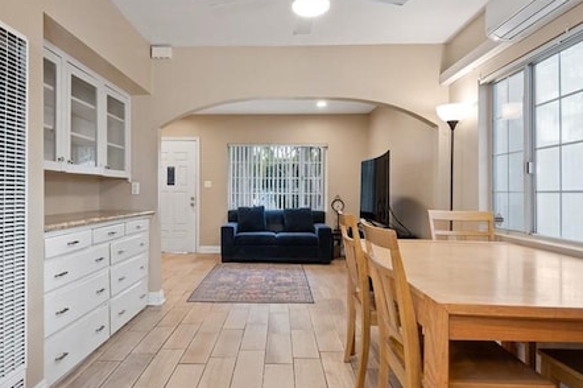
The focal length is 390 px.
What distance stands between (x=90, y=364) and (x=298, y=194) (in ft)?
16.5

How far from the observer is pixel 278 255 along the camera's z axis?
19.4 ft

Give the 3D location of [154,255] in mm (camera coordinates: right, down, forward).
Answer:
(-1350, 601, 3748)

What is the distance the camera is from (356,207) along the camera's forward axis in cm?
701

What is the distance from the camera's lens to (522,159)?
116 inches

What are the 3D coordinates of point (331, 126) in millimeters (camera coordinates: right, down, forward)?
(696, -1217, 7011)

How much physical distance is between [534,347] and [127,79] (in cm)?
344

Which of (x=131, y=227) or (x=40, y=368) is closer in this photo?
(x=40, y=368)

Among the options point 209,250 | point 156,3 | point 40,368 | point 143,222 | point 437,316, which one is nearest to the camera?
point 437,316

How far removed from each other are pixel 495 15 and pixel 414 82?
125cm

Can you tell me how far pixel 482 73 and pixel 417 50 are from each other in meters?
0.76

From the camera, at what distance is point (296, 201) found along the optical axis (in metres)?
7.13

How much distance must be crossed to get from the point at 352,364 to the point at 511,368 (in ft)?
4.14

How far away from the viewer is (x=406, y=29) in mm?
3486

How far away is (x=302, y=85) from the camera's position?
383 centimetres

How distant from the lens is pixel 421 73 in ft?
12.7

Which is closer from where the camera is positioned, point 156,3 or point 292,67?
point 156,3

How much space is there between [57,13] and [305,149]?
5.20m

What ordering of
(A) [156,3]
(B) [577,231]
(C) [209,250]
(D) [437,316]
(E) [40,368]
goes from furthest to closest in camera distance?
(C) [209,250], (A) [156,3], (B) [577,231], (E) [40,368], (D) [437,316]

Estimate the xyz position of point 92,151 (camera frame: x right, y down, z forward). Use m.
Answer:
(-1.66, -0.36, 3.13)

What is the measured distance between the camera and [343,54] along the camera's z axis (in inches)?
151

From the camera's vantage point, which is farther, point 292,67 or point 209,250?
point 209,250

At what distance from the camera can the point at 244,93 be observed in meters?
3.82
